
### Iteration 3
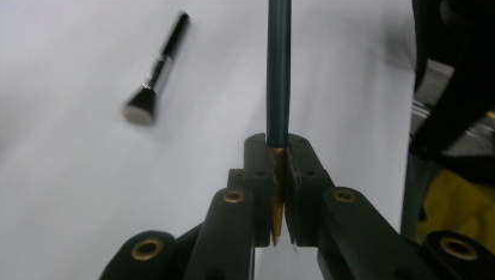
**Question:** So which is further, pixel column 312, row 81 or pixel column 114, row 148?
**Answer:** pixel column 312, row 81

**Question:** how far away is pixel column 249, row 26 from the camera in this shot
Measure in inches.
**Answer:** 12.0 in

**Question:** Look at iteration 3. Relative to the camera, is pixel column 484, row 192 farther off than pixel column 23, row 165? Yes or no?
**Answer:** yes


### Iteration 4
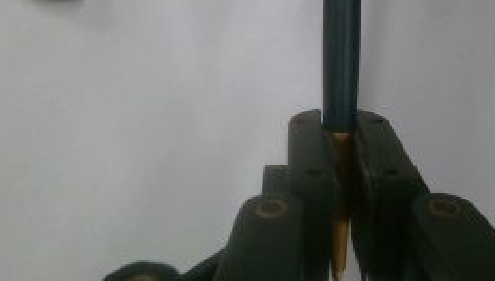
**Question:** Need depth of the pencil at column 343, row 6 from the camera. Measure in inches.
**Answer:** 3.4 in

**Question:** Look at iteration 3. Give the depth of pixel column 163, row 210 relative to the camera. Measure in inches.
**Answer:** 7.2 in

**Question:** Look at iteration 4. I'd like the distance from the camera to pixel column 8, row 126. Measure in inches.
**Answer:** 6.6 in

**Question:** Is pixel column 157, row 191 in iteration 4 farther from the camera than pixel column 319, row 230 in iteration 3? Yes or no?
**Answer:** yes

